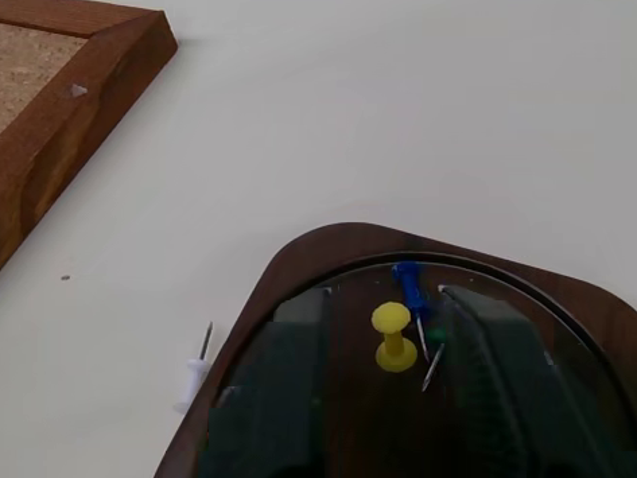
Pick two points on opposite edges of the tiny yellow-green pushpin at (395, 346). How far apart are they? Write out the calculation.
Real size ≈ 1.5 cm
Opposite edges: (390, 302), (398, 371)
Size in pixels = √((398 − 390)² + (371 − 302)²) = 69 px
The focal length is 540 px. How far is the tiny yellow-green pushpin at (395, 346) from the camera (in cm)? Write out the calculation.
Distance from the camera = focal length × real size ÷ size in pixels = 540 × 1.5 ÷ 69 = 11.7 cm
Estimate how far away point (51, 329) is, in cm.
13.9
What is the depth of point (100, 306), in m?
0.14
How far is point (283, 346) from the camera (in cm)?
7.6
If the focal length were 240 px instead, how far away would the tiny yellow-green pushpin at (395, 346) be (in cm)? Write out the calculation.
Distance from the camera = focal length × real size ÷ size in pixels = 240 × 1.5 ÷ 69 = 5.2 cm
